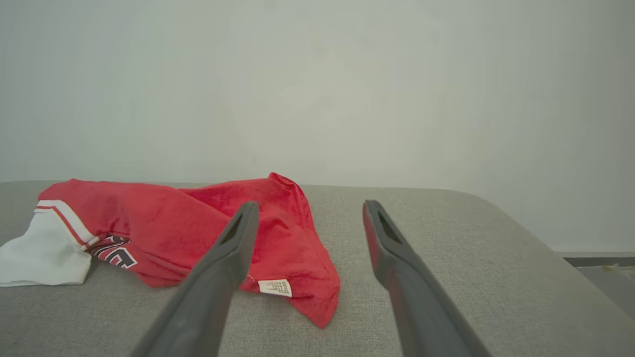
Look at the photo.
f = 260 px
Input: Tell me which of the spot at pixel (328, 134) and the garment at (180, 230) is more distant from the lens.
Output: The spot at pixel (328, 134)
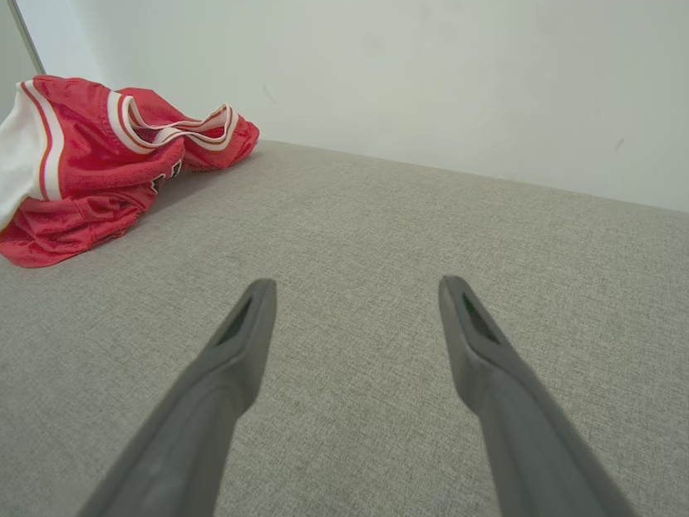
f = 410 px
Input: Tell me which of the spot at pixel (650, 269) and the garment at (89, 164) is more distant from the lens.
Output: The garment at (89, 164)
